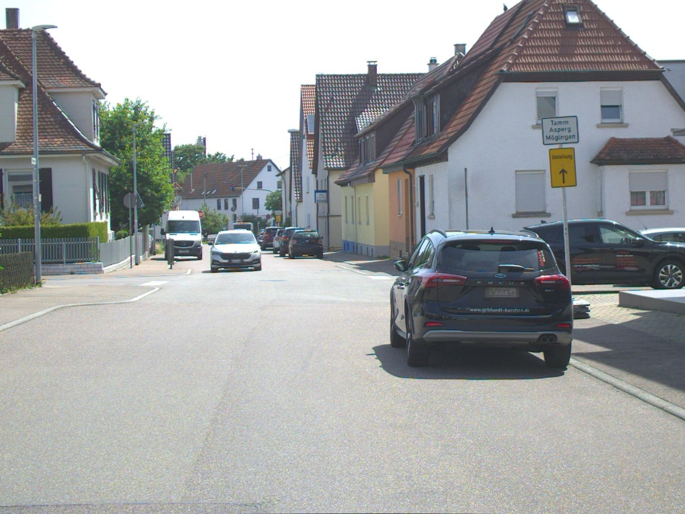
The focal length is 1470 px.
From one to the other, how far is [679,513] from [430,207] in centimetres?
4585

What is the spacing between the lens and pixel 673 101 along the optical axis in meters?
47.1

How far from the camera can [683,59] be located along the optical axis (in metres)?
51.4

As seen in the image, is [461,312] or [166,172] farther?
[166,172]

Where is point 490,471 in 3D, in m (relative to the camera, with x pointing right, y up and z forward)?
(0.95, -1.36, 9.34)

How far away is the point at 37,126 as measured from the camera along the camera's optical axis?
55007mm

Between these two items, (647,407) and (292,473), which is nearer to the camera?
(292,473)

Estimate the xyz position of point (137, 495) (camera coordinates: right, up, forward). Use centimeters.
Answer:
(-118, -136, 847)

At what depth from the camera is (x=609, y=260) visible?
32.6 meters

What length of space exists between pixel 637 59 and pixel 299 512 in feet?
134

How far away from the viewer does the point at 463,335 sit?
1520cm

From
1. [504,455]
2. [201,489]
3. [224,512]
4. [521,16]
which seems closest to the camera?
[224,512]

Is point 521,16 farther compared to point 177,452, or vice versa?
point 521,16

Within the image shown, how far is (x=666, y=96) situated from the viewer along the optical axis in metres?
47.1

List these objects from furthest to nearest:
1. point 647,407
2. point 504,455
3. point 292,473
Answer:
point 647,407
point 504,455
point 292,473

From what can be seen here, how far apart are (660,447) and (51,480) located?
4244 mm

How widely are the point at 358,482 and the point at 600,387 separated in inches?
244

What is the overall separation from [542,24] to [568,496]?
41936 mm

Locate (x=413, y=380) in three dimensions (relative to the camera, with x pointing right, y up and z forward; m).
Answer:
(0.72, -1.24, 14.86)

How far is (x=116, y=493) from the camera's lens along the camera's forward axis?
28.3 feet

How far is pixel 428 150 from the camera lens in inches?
2108

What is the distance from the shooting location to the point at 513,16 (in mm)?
58809

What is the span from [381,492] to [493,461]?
150 centimetres
